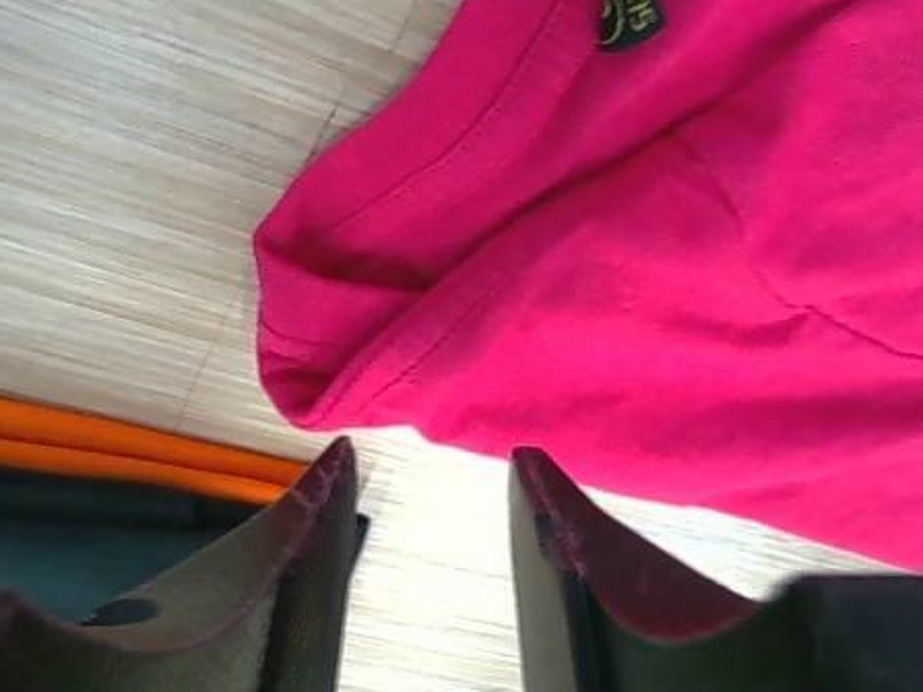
Determine the left-right offset of the pink cloth at x=773, y=261 from the fingertips.
Right: 6.2 cm.
Tool tip moves 1 cm along its heading. Still short of the pink cloth at x=773, y=261 afterwards? Answer yes or no.
Yes.
What lateral offset separates the small black label at x=630, y=13 from the gripper's fingertips?
Right: 3.0 cm.
